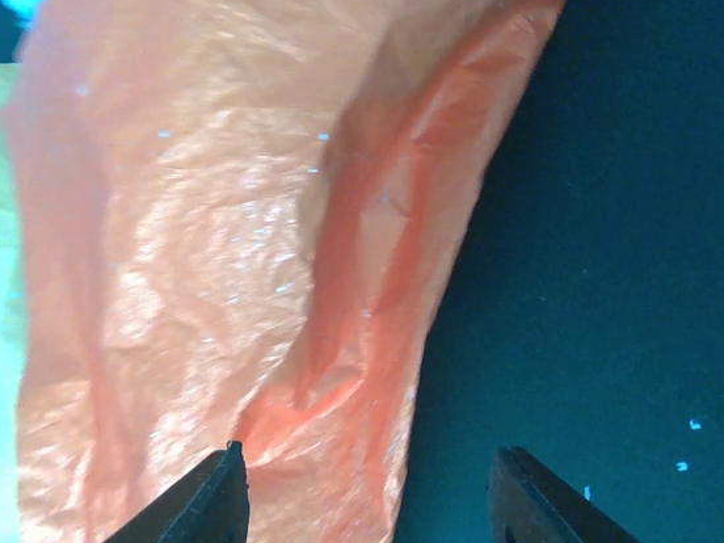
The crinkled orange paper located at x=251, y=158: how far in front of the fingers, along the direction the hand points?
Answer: Roughly 3.1 in
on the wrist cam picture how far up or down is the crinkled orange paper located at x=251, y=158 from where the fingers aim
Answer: Up: 1.7 in
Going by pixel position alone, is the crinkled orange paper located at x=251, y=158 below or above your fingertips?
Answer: Above
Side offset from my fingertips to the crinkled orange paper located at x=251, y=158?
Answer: Left: 1.3 in
